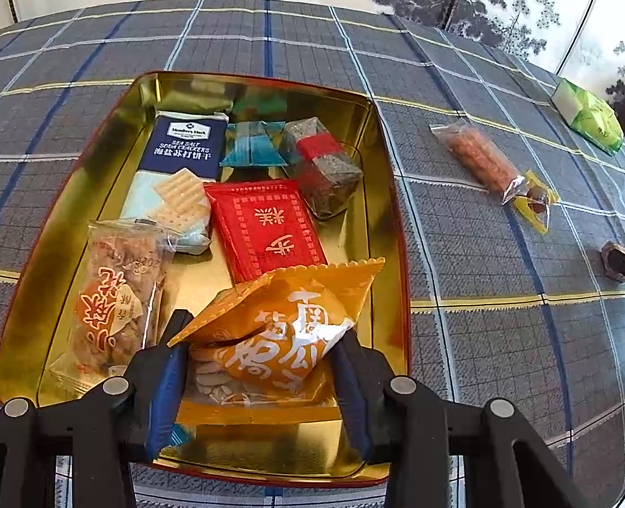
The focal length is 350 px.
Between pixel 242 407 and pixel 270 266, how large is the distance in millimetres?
96

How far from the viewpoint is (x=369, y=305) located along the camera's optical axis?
0.199 metres

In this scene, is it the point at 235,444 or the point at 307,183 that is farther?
the point at 307,183

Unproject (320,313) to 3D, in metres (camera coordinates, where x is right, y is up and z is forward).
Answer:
(0.003, -0.017, 0.097)

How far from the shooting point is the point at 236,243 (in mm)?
183

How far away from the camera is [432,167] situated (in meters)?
0.282

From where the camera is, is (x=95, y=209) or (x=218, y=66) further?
(x=218, y=66)

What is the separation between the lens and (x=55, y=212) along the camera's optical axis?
13.8 cm

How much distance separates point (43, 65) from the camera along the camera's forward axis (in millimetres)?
275

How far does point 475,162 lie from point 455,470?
0.793 ft

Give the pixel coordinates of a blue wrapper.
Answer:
[176, 433]

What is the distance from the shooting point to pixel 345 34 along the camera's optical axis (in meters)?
0.405

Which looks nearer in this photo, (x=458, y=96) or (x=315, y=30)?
(x=458, y=96)

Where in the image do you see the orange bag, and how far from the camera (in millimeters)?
(279, 333), 90 millimeters

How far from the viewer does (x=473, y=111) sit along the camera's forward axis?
0.357 meters

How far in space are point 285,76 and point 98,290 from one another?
0.271 meters

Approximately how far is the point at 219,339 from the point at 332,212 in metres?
0.145

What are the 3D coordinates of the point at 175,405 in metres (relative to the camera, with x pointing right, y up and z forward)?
(-0.034, -0.040, 0.079)

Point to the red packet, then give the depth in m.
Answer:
[266, 225], 0.195 m

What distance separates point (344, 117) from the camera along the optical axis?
247 mm
